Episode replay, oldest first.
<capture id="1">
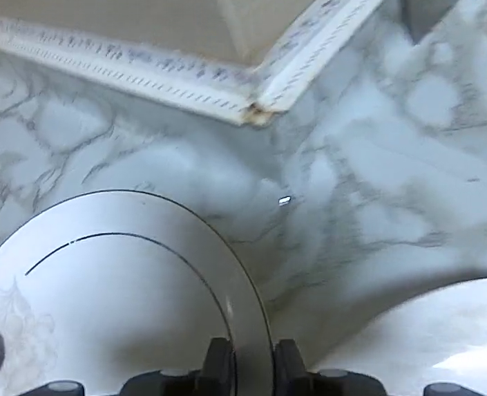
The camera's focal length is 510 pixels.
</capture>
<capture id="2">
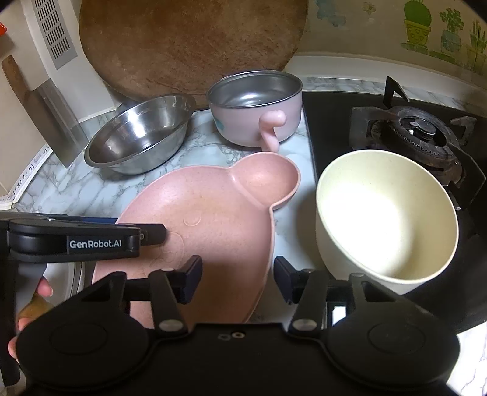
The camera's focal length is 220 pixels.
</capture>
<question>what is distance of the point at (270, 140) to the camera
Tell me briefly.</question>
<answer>Close to 8.9 inches.</answer>
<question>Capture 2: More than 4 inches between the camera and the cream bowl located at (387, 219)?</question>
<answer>Yes.</answer>
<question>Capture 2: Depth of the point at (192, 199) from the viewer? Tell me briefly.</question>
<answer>About 8.8 inches from the camera.</answer>
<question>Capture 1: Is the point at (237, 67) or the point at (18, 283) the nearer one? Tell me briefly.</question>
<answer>The point at (18, 283) is closest.</answer>
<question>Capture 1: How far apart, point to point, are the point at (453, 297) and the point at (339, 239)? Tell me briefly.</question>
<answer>Roughly 3.3 inches.</answer>
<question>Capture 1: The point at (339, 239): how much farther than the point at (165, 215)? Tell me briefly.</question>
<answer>It's 3.2 inches deeper.</answer>
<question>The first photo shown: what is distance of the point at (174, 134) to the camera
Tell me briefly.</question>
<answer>It's 13.2 inches away.</answer>
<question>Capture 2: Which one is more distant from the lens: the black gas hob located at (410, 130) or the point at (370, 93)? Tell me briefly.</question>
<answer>The point at (370, 93) is the more distant one.</answer>
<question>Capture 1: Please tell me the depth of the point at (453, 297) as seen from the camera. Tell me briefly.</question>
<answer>7.8 inches.</answer>
